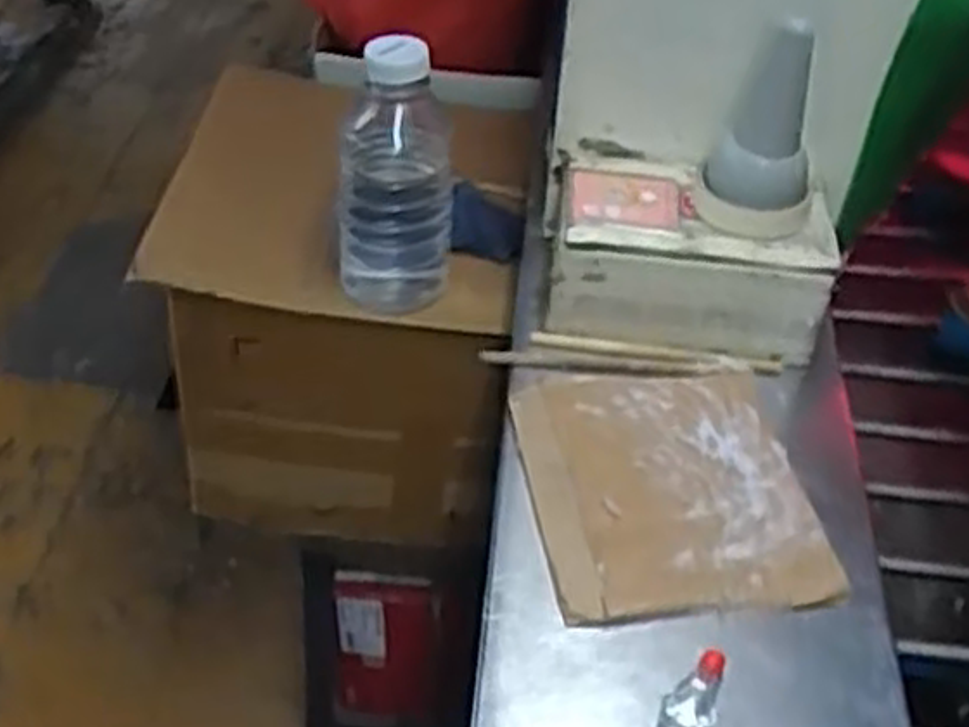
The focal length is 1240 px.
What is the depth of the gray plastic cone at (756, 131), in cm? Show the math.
Endpoints: (787, 16), (754, 239)
True size ~ 15.3 cm
Size in pixels = sqrt((787 - 754)**2 + (239 - 16)**2) = 225 px
Depth = focal length * true size / size in pixels = 1240 * 15.3 / 225 = 84.3 cm
